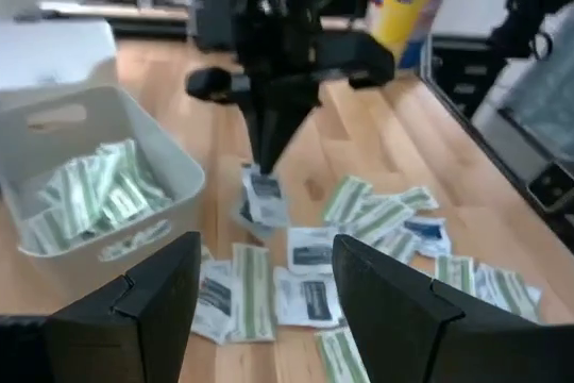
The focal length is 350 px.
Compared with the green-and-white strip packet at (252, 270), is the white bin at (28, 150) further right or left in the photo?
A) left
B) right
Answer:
A
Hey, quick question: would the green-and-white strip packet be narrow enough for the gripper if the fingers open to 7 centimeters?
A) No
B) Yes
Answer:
B
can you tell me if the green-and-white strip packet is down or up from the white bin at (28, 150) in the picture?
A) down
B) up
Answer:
A
